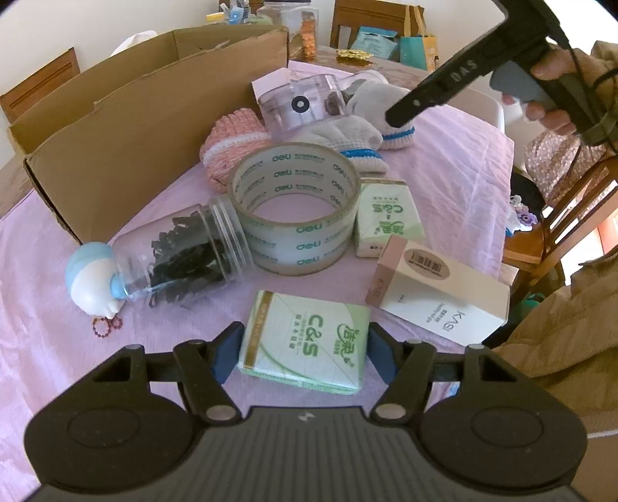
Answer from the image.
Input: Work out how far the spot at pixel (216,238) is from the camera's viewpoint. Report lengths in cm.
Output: 14.5 cm
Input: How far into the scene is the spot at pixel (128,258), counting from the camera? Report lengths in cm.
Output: 14.9 cm
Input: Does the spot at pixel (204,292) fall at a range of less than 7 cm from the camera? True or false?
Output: false
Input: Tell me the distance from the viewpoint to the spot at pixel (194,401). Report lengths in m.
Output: 0.063 m
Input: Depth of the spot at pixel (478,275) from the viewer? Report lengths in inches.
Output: 5.5 in
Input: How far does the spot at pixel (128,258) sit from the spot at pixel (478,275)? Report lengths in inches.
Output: 7.9 in
